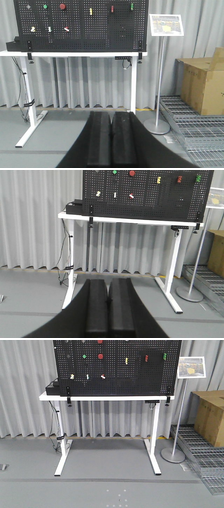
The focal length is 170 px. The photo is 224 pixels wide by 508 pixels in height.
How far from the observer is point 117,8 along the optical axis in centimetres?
129.9

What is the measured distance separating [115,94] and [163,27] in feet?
3.39

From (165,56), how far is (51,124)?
1599mm

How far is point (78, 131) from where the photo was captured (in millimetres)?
1781

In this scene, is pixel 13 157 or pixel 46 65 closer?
pixel 13 157

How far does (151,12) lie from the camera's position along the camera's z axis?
2024 millimetres

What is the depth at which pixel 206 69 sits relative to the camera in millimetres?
1642

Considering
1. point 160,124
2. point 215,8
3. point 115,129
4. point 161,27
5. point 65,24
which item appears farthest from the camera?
point 215,8

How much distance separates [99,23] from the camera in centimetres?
132.7

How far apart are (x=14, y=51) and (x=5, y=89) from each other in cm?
102.3

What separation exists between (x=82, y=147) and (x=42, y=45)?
142.5 centimetres

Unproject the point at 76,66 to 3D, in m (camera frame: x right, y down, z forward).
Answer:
(-0.430, -0.139, 2.128)

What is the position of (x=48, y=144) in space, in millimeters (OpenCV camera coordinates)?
(-572, 603, 1586)

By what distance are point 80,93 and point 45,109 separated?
0.52m

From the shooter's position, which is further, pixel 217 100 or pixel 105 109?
pixel 105 109

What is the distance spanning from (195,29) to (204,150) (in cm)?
141.0

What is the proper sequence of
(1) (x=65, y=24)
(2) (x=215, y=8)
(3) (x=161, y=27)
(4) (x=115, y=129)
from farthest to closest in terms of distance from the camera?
1. (2) (x=215, y=8)
2. (3) (x=161, y=27)
3. (1) (x=65, y=24)
4. (4) (x=115, y=129)

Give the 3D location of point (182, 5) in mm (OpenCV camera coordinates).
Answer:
(820, -848, 2042)

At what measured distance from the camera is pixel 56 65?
2126mm

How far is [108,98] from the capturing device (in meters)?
2.27

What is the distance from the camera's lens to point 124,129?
9.5 centimetres

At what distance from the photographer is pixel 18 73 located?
216.3cm

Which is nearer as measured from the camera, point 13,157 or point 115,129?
point 115,129
